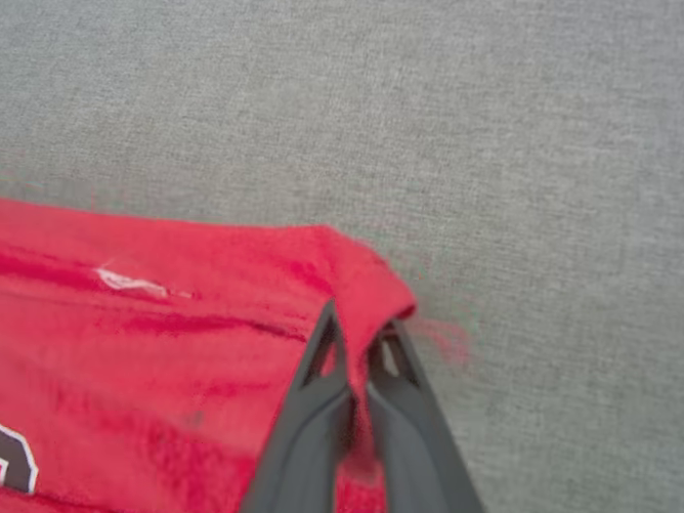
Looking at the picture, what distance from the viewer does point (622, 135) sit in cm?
17.5

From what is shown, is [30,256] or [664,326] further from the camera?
[30,256]

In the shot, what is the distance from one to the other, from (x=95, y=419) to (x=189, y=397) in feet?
0.14

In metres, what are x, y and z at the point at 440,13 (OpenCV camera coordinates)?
(0.041, -0.102, 0.214)

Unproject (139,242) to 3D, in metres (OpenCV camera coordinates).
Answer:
(-0.082, -0.006, 0.203)

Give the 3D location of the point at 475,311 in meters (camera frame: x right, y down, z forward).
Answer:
(0.045, 0.018, 0.167)

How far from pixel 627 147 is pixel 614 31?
0.170ft

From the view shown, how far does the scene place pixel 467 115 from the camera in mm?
192

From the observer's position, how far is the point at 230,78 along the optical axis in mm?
230

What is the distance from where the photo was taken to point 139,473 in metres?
0.18

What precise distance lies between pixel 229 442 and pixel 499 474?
0.09 metres

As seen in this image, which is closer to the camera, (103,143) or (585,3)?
(585,3)

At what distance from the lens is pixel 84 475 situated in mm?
188

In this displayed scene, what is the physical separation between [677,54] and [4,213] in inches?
11.20

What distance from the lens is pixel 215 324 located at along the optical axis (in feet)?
0.61

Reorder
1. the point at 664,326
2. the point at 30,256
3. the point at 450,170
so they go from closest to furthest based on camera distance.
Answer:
the point at 664,326, the point at 450,170, the point at 30,256

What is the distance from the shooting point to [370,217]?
7.37 inches

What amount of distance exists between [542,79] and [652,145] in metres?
0.05

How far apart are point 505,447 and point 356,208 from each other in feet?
0.32

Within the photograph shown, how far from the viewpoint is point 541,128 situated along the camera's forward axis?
0.18 metres

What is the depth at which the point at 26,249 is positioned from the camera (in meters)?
0.22

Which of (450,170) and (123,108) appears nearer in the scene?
(450,170)

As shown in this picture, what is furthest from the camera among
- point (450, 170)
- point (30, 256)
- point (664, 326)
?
point (30, 256)
